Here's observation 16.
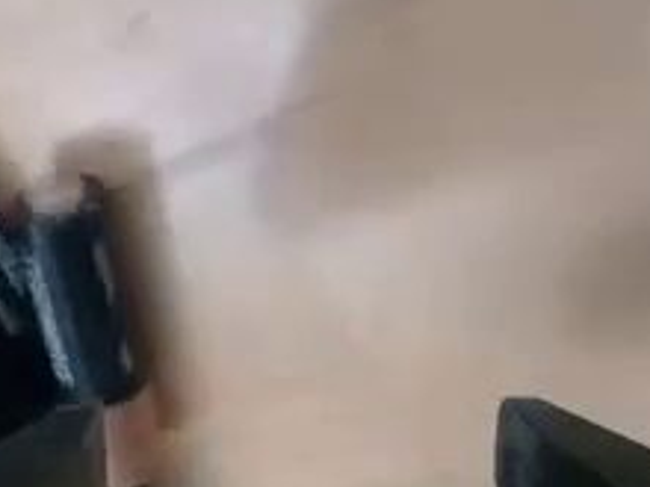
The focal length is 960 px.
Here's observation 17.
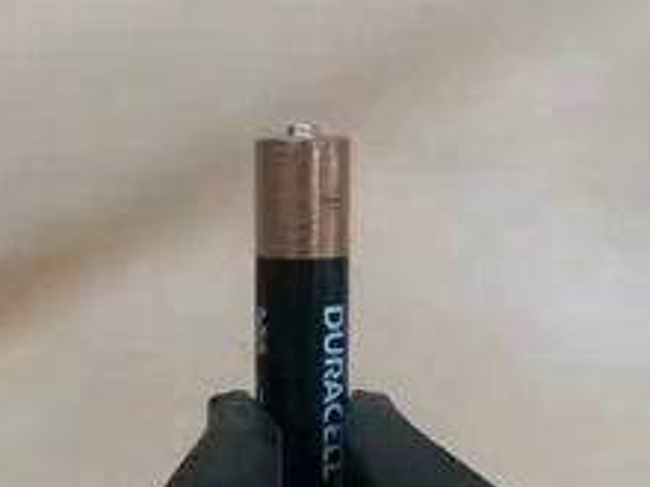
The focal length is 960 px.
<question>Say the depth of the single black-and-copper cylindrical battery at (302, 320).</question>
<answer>9.6cm</answer>
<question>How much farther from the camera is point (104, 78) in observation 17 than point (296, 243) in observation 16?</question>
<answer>4.2cm</answer>
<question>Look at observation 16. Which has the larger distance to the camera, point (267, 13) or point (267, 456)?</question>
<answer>point (267, 456)</answer>
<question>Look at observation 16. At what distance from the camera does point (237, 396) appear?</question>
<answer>14.5cm</answer>
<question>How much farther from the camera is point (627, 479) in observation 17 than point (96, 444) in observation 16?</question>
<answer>8.9cm</answer>
